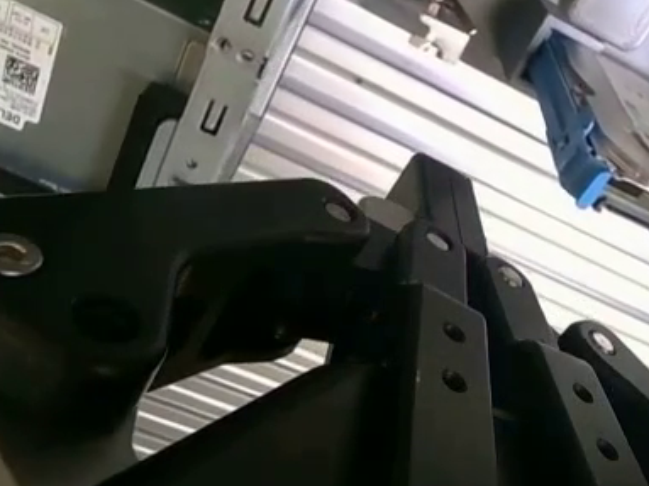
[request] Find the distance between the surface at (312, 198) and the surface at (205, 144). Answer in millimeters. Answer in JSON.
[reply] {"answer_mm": 110}
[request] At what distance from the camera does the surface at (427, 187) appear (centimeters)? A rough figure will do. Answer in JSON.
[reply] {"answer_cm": 14}
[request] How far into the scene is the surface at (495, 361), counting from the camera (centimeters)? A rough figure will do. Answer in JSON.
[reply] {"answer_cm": 10}
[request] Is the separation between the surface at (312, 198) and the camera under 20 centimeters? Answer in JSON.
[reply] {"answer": true}
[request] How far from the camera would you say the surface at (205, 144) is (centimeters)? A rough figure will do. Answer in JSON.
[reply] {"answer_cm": 21}
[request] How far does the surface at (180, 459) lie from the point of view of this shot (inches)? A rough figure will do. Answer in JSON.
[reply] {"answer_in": 3}
